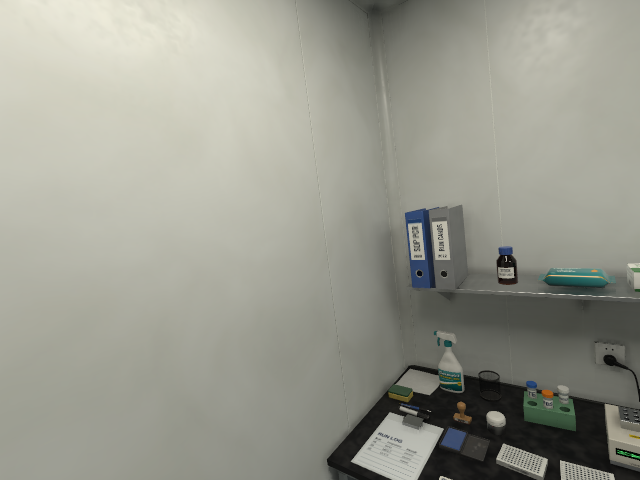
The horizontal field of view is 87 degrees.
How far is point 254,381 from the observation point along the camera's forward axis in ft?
3.154

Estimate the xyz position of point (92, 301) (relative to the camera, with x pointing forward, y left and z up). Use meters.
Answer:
(0.653, 0.443, -0.120)

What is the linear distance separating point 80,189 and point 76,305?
0.221 metres

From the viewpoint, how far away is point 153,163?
757 millimetres

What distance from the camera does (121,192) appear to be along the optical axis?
70.2 centimetres

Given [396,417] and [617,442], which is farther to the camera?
[396,417]

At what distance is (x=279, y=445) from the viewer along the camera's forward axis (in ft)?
3.375

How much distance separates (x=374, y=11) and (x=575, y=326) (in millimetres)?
1632

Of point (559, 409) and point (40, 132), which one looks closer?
point (40, 132)

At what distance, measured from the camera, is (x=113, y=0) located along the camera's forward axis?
70.4 centimetres

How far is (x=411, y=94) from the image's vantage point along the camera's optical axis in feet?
5.125

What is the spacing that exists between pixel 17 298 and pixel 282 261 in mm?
638

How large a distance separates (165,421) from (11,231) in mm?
495

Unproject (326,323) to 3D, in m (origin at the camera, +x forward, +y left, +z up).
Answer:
(1.239, -0.024, -0.308)

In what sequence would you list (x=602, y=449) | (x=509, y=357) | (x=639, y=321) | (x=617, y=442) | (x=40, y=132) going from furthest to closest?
(x=509, y=357)
(x=639, y=321)
(x=602, y=449)
(x=617, y=442)
(x=40, y=132)

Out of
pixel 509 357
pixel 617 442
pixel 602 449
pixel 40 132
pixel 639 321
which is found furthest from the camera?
pixel 509 357

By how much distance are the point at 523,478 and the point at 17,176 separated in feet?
4.862

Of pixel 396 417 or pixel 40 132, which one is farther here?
pixel 396 417

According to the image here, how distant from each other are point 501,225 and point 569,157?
340 mm

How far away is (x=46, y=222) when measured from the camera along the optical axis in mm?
601

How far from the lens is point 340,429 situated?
1282 mm

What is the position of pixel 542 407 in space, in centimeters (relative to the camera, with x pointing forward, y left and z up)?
(124.2, -82.3, -62.0)

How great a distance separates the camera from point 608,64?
114.6cm
